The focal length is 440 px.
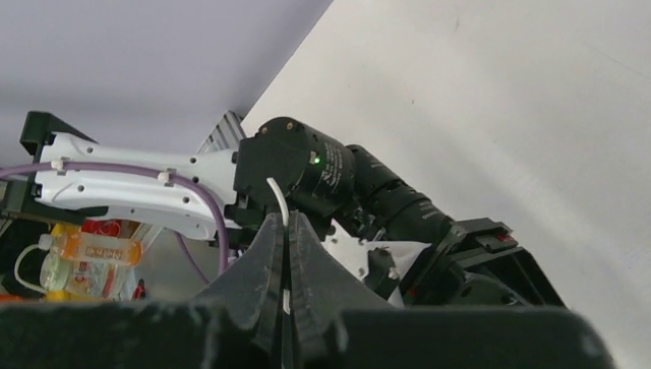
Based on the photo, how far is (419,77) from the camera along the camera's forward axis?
63.3 cm

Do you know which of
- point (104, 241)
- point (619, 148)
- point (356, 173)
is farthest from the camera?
point (104, 241)

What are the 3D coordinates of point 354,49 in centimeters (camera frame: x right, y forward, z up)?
(4.7, 73.0, 22.6)

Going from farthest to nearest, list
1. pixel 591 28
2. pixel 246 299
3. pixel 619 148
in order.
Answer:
pixel 591 28, pixel 619 148, pixel 246 299

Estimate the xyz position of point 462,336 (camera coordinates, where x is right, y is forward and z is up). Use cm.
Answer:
(1.0, 3.3, -1.1)

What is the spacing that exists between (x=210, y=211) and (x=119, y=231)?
825 mm

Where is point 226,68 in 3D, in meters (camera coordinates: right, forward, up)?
(-0.197, 0.846, 0.229)

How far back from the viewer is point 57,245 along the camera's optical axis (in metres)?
0.94

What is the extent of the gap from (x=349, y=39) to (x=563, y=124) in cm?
37.7

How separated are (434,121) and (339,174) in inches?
14.12

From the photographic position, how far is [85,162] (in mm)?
345

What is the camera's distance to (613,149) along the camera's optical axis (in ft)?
1.51

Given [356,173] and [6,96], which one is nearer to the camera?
[356,173]

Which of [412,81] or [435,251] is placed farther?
[412,81]

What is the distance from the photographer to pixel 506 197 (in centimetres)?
51.7

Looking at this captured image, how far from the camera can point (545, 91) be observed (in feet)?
1.69

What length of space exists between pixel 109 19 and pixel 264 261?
741mm

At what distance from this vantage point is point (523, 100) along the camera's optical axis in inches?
20.88

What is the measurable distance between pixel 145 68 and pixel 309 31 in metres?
0.32

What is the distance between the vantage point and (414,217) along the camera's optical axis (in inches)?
11.45

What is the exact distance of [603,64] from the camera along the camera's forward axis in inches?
19.03

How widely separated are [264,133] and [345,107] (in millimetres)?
439
